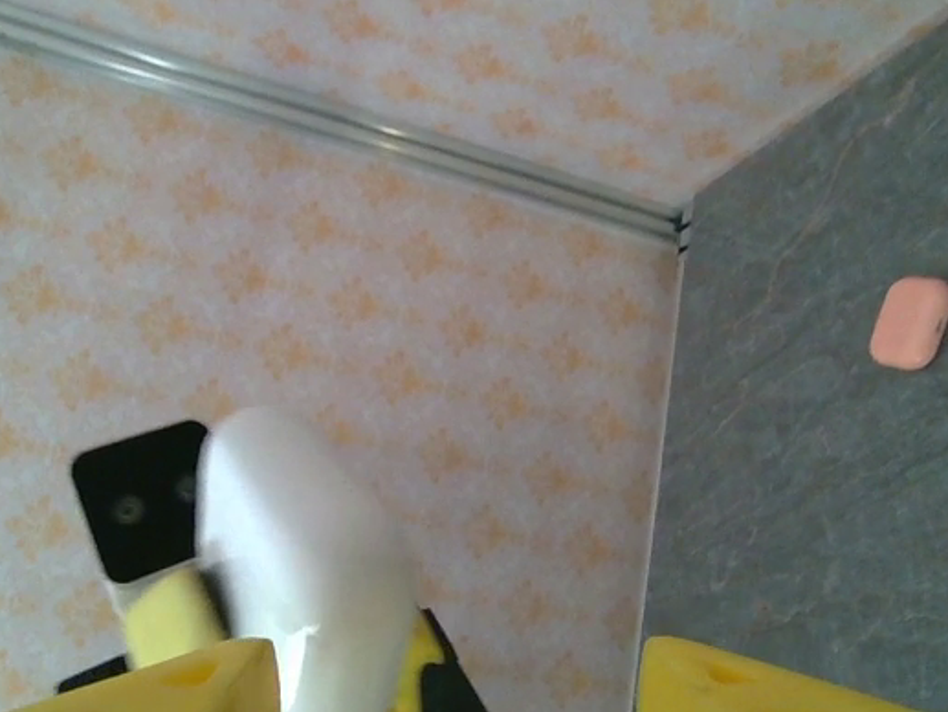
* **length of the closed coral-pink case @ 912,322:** 60 mm
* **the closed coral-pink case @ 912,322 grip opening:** 42 mm
